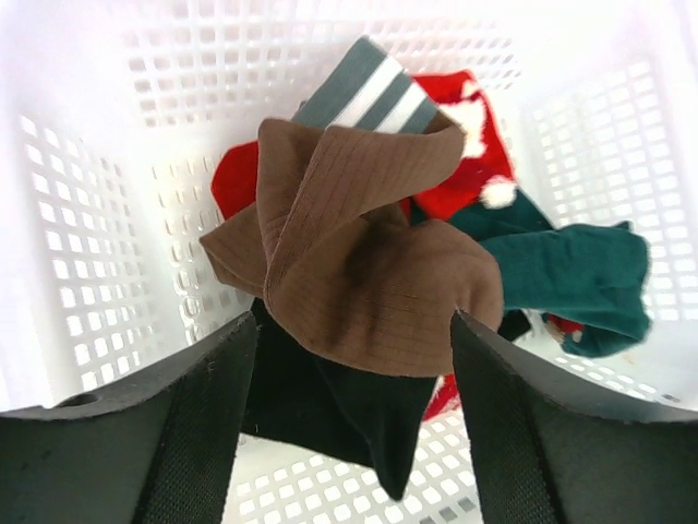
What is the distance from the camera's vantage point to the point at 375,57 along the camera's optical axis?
8.20 inches

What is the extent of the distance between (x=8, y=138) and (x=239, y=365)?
106 millimetres

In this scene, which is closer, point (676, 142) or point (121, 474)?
point (121, 474)

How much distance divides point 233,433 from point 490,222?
0.614ft

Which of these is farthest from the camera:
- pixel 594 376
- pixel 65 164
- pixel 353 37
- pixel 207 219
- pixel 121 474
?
pixel 594 376

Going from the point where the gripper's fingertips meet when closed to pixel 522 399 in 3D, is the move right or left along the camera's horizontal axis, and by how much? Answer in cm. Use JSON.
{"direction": "right", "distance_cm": 3.5}

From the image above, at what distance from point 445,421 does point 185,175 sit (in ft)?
0.693

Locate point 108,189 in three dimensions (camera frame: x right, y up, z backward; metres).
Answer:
(-0.118, 0.036, -0.202)

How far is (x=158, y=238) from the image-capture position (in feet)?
0.778

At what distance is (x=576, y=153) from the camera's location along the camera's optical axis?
301 millimetres

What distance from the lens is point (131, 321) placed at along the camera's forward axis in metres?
0.195

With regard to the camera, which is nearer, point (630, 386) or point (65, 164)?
point (65, 164)

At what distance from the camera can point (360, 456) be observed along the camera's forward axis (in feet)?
0.682

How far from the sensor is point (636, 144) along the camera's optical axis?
26.9 cm

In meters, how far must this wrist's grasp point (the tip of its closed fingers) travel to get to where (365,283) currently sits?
0.054

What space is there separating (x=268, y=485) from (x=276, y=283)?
12.7 centimetres

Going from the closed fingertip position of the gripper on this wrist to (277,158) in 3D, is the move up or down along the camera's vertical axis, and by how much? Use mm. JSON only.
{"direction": "up", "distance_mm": 66}

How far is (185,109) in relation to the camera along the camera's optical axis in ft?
0.730

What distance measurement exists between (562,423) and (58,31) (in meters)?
0.198

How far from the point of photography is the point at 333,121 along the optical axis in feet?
0.699

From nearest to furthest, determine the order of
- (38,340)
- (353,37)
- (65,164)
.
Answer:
1. (38,340)
2. (65,164)
3. (353,37)

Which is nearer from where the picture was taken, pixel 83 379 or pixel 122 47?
pixel 83 379

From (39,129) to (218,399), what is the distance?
0.124 meters

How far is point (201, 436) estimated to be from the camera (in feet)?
0.317

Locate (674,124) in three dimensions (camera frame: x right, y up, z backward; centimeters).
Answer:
(19.0, 8.3, -25.1)

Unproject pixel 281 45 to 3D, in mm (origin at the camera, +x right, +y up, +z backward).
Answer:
(-35, 104, -201)

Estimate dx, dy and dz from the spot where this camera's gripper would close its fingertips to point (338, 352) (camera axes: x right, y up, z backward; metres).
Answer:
(-0.006, -0.021, -0.044)
